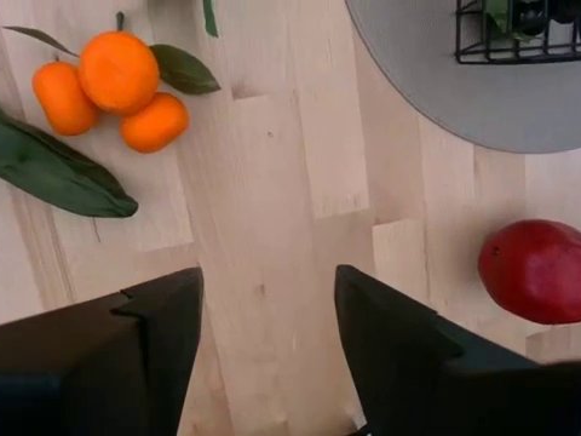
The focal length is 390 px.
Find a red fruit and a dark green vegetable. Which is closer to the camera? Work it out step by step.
Red fruit: pixel (547, 270), depth ~ 27.4 cm
Dark green vegetable: pixel (21, 153), depth ~ 23.9 cm
Comparison: 23.9 < 27.4
Closer to the camera: dark green vegetable
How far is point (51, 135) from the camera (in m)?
0.26
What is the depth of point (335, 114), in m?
0.29
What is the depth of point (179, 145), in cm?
27.9
